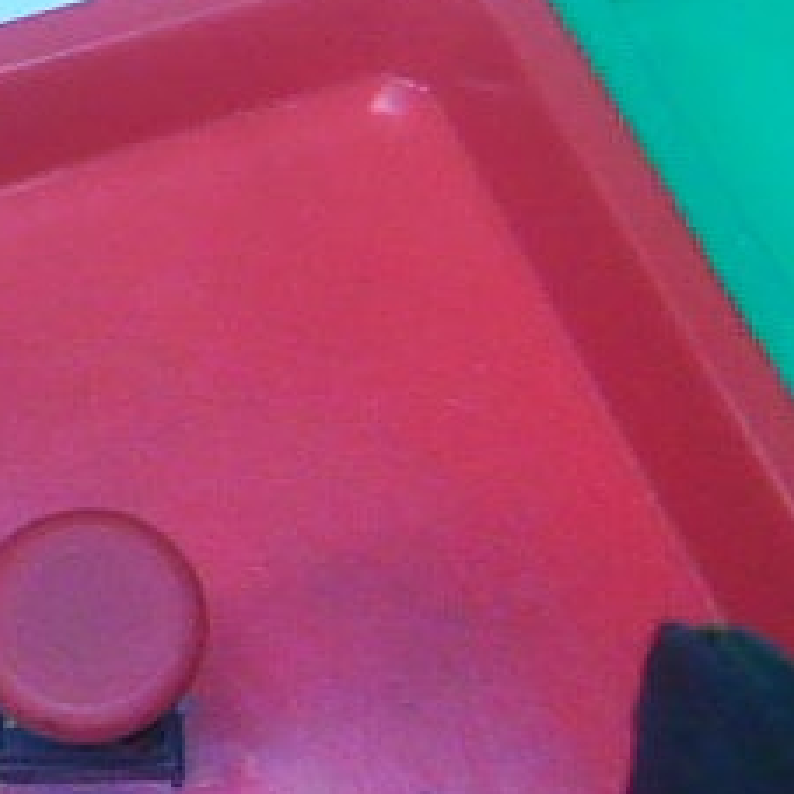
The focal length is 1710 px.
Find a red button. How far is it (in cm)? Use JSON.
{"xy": [82, 624], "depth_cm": 26.9}
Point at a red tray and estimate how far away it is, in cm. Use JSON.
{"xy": [285, 257], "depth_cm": 39.2}
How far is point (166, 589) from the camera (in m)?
0.27
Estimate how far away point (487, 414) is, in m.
0.38
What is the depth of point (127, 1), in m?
0.39
